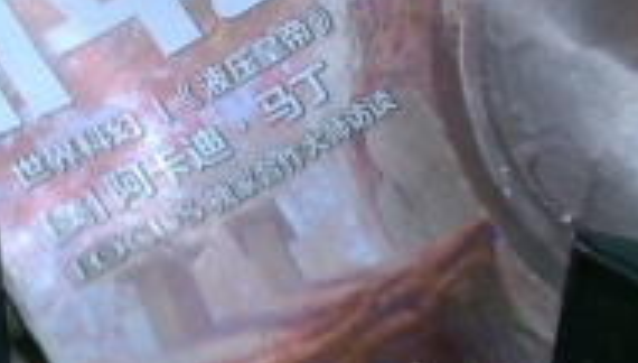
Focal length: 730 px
In this image, which is closer: the spot at pixel (x=616, y=203) or the spot at pixel (x=622, y=297)?
Answer:
spot at pixel (x=622, y=297)
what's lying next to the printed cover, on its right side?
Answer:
a shiny grey, plastic-looking thing
At what distance from the camera does the reddish cover at (x=287, y=139) appear? In cm, please.
Answer:
11.4
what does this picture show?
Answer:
it's a blurry close-up of a printed cover, probably a book or magazine, with white chinese text over pinkish artwork.
Between the spot at pixel (x=75, y=273) and the spot at pixel (x=502, y=45), which is nearer the lens?
Answer:
spot at pixel (x=75, y=273)
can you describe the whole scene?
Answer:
a tilted, pinkish printed cover with chinese writing and the word locus fills most of the view. its artwork has pale block-like shapes and a reddish-brown rocky-looking form near the bottom. to the right there's a shiny grey, plastic-looking surface, with a dark object at the lower right edge.
